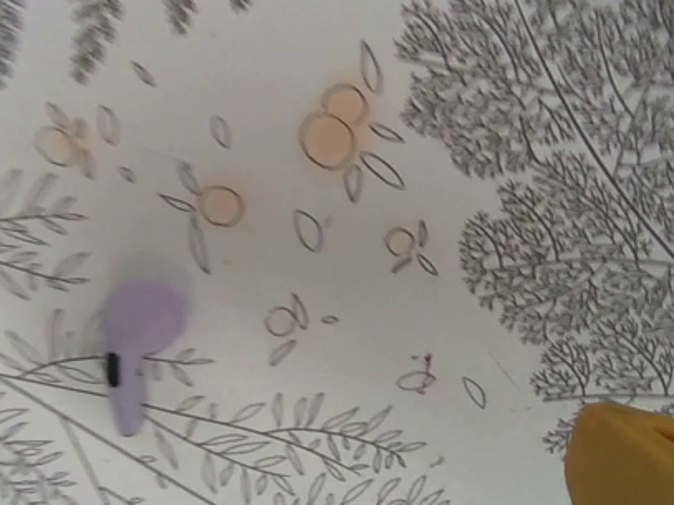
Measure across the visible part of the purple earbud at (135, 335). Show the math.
True span ≈ 2.7 cm
Edge pixels: (109, 396), (159, 283)
Span in the image = √((159 - 109)² + (396 - 283)²) = 124 px
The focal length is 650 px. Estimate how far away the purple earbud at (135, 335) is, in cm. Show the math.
Depth = focal length × true span / span in the image = 650 × 2.7 / 124 = 14.2 cm
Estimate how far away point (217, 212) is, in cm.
12.9
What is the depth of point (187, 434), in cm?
13.7
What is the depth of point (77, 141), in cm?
12.7
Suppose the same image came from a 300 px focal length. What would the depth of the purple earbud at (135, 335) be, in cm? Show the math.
Depth = focal length × true span / span in the image = 300 × 2.7 / 124 = 6.5 cm
